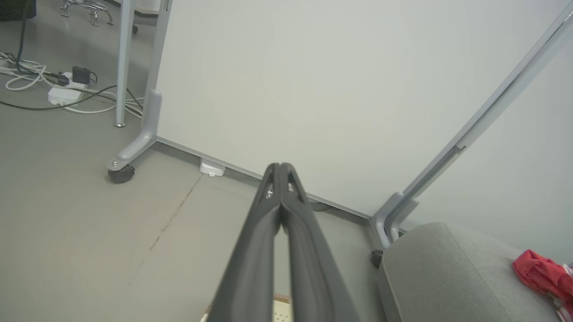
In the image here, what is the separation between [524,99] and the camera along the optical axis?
656 millimetres

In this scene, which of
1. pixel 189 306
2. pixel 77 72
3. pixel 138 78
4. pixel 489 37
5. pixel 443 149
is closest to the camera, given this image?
pixel 189 306

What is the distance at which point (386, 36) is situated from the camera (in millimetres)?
594

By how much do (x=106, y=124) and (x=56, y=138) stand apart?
0.561 ft

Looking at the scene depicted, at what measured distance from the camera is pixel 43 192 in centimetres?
53.1

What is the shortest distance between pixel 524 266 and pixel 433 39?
0.590 m

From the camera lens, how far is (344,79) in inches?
25.84

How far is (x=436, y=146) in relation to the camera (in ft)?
2.496

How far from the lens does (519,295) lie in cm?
40.7

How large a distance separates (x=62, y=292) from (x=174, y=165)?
46.6 centimetres

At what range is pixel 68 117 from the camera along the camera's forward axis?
0.764 m

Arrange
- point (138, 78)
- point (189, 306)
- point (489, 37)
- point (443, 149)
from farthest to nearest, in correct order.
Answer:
point (138, 78) > point (443, 149) > point (489, 37) > point (189, 306)

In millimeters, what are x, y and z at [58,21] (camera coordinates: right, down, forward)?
(-1630, -949, 1452)

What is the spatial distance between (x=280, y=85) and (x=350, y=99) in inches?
8.69

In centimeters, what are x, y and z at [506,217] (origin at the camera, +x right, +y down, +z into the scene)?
(95.8, 27.8, 91.2)

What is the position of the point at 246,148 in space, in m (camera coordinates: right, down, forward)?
(-0.143, -0.020, 0.790)

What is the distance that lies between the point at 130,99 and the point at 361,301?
127.2 centimetres

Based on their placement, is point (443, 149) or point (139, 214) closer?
point (139, 214)

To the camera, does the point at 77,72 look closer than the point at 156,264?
No

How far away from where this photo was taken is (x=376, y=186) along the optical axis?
33.80 inches

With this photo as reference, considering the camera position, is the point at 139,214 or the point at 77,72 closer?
the point at 139,214

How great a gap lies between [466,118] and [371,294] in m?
0.664

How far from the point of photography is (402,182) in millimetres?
843
